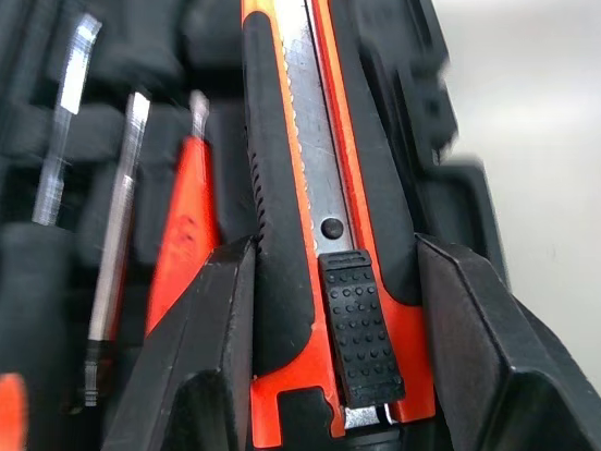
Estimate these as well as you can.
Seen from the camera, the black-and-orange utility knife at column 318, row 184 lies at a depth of 11.1 centimetres.
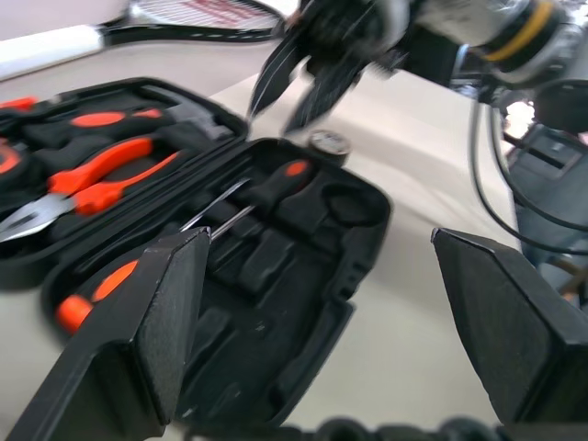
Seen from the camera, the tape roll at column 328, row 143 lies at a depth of 34.9 centimetres.
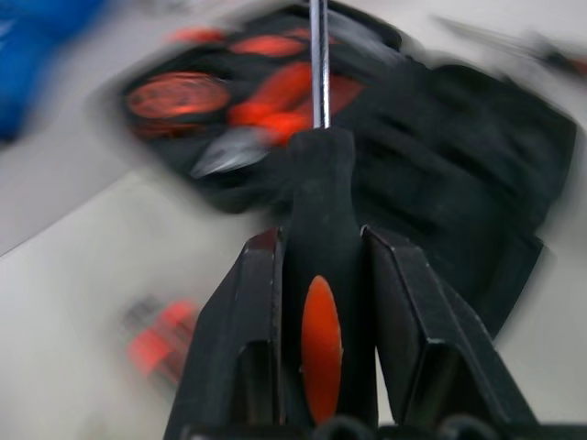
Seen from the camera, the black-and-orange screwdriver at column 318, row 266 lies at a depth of 8.1 centimetres.
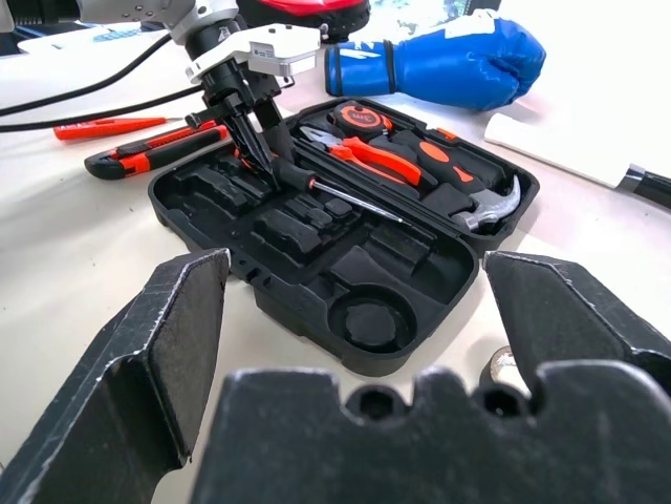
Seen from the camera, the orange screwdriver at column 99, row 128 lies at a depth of 38.0 centimetres.
